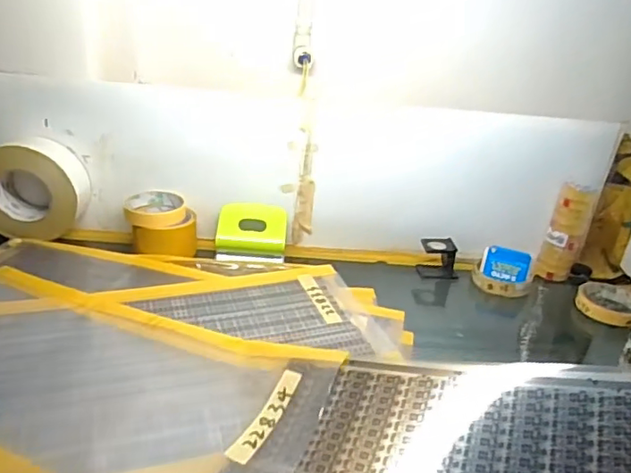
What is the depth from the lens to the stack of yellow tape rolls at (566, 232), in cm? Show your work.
Opposite edges: (581, 186), (548, 281)
Real span across the line of sight ≈ 15.0 cm
Span in the image = √((581 - 548)² + (281 - 186)²) = 101 px
Focal length ≈ 550 px
Distance = focal length × real span / span in the image = 550 × 15.0 / 101 = 81.7 cm
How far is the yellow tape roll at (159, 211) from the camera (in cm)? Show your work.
Opposite edges: (123, 209), (187, 209)
Real span across the line of sight ≈ 9.2 cm
Span in the image = 187 - 123 = 64 px
Distance = focal length × real span / span in the image = 550 × 9.2 / 64 = 79.1 cm
